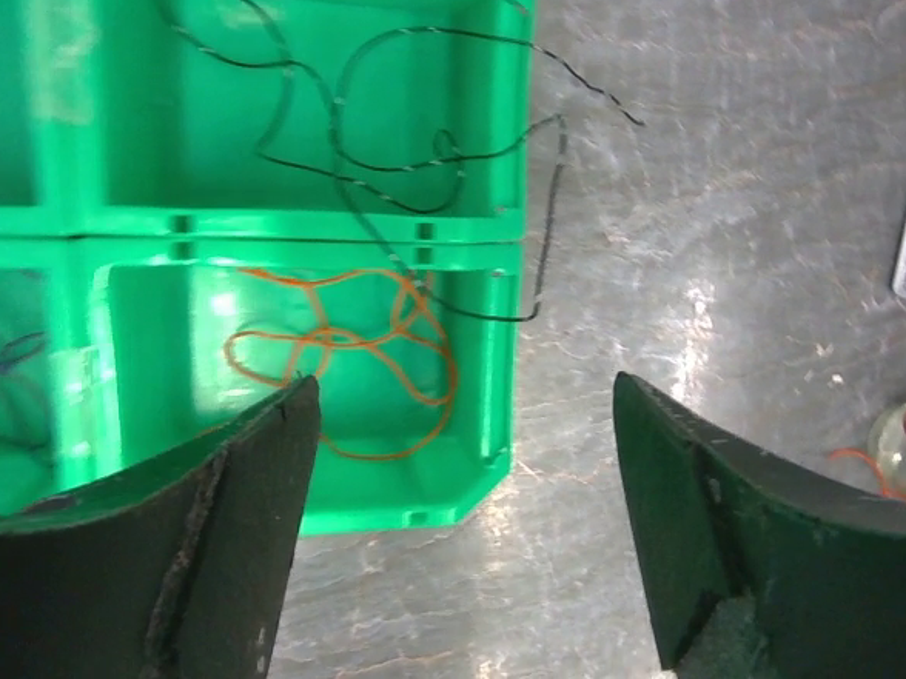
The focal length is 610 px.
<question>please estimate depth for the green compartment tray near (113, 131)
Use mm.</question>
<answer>roughly 219 mm</answer>
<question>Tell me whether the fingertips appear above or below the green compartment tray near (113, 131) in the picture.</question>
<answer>below</answer>
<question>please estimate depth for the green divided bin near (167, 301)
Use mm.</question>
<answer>roughly 276 mm</answer>
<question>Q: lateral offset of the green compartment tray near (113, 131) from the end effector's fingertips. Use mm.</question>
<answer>left by 129 mm</answer>
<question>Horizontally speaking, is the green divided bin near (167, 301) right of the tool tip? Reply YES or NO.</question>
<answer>NO</answer>
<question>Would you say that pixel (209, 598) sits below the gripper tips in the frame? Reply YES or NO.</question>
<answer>YES</answer>
